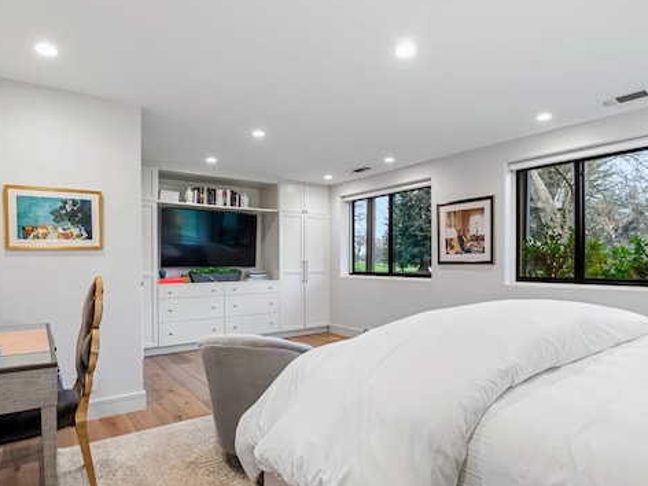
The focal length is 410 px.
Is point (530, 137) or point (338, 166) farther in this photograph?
point (338, 166)

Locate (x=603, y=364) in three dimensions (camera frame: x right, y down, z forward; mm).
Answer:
(1021, 445, 1479)

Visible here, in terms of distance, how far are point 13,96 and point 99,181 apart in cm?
73

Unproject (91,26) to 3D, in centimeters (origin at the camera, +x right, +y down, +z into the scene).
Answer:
(-121, -112, 213)

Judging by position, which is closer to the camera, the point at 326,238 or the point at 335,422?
the point at 335,422

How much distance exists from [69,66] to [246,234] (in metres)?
3.77

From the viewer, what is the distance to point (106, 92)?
2933 mm

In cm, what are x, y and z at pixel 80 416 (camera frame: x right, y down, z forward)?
(-119, 85, 196)

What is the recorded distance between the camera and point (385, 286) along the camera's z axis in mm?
5596

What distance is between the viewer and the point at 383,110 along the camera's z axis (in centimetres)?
335

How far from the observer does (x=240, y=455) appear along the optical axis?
1.63m

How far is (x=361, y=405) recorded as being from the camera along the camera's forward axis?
3.93ft

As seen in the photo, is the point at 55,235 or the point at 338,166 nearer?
the point at 55,235

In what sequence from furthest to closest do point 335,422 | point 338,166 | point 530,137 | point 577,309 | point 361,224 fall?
point 361,224
point 338,166
point 530,137
point 577,309
point 335,422

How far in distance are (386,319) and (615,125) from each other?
3.35 m

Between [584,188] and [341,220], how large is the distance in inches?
132

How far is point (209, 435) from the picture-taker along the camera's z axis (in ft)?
8.67

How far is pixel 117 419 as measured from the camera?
2.93 metres

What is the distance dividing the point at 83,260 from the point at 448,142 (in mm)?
3499

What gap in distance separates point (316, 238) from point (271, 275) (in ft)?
3.03

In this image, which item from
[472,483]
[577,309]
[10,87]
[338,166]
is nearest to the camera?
[472,483]

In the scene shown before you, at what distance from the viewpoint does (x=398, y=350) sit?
1349 mm

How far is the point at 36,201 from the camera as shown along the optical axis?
2787 mm
